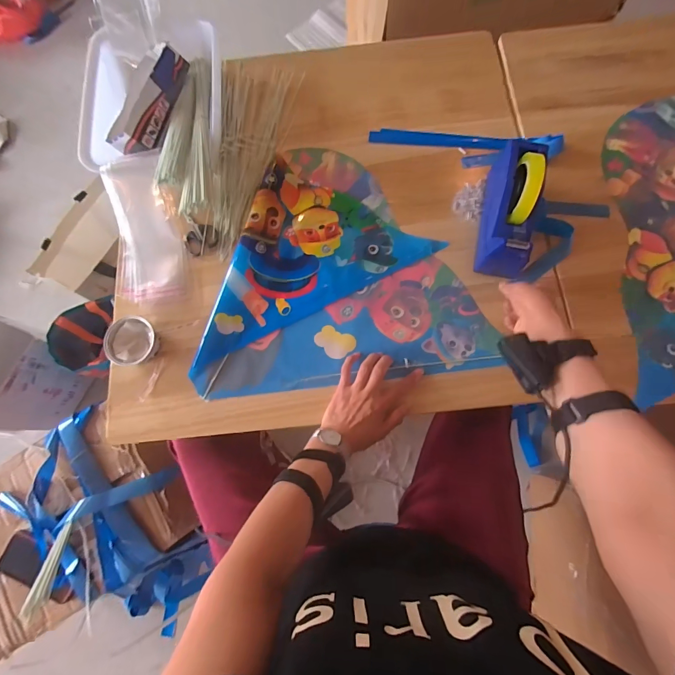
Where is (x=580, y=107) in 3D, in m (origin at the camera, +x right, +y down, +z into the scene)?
(0.489, -0.462, 0.738)

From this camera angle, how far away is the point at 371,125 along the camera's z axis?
0.742 m

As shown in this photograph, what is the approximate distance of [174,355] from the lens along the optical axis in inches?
25.47

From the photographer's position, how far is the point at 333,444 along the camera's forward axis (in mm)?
525

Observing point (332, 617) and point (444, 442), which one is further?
point (444, 442)

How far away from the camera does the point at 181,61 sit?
0.719m

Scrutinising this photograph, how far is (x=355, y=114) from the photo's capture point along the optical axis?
748mm

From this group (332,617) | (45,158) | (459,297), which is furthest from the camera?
(45,158)

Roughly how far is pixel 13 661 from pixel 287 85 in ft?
5.203

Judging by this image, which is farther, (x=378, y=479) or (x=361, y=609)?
(x=378, y=479)

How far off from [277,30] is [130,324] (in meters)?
1.579

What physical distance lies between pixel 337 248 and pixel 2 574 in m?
0.977

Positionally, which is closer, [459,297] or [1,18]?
[459,297]

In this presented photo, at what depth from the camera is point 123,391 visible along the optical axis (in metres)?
0.622

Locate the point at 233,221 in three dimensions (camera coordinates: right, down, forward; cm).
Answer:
(-19.6, -21.8, 69.0)

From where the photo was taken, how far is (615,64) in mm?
751

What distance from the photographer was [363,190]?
70.3 cm

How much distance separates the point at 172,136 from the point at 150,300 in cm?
29.7

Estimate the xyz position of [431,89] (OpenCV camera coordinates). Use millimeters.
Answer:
(193, -510, 753)

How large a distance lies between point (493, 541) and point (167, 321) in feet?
2.114

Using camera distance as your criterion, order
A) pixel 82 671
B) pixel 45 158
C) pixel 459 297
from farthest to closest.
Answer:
pixel 45 158
pixel 82 671
pixel 459 297

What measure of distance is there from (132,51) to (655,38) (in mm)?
1101

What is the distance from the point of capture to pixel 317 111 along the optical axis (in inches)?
29.50
